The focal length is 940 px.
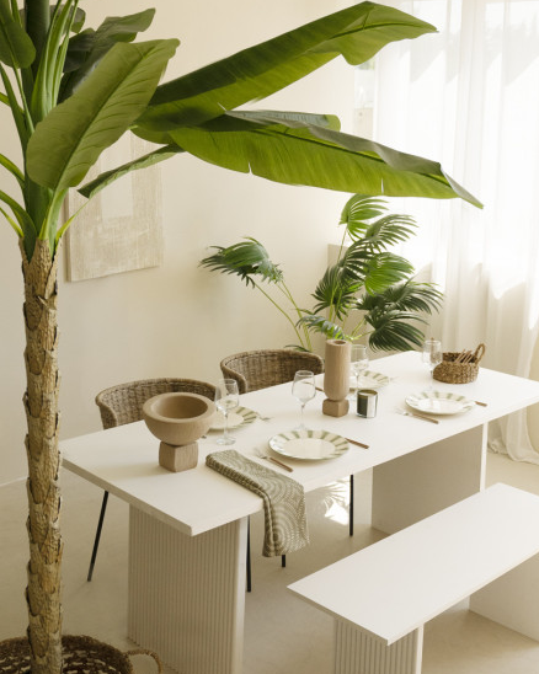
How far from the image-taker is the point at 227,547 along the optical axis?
295 centimetres

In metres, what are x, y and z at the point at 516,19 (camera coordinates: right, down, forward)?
(1.30, -1.67, 4.88)

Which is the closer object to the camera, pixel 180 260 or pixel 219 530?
pixel 219 530

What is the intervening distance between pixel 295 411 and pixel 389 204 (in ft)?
7.91

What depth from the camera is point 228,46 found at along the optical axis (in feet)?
16.9

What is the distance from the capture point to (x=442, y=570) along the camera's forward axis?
2.94m

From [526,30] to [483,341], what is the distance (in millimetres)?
1705

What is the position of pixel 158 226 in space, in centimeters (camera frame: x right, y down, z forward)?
(-59, -58, 501)

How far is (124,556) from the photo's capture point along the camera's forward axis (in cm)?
401

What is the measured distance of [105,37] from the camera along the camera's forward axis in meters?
2.53

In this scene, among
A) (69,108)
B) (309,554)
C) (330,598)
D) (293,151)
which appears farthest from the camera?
(309,554)

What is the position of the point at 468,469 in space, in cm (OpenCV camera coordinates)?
(83, 55, 391)

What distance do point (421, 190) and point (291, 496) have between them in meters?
1.07

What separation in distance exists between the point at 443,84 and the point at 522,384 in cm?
218

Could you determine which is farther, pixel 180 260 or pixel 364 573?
pixel 180 260

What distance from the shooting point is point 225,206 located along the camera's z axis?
211 inches

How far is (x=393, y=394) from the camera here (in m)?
3.74

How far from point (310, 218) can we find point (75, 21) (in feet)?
11.0

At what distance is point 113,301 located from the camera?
4917 mm

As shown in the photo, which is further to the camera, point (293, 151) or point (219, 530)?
point (219, 530)

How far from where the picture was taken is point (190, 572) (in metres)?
3.13

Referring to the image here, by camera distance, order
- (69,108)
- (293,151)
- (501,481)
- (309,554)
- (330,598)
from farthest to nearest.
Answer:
(501,481), (309,554), (330,598), (293,151), (69,108)

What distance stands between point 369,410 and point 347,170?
4.50 feet
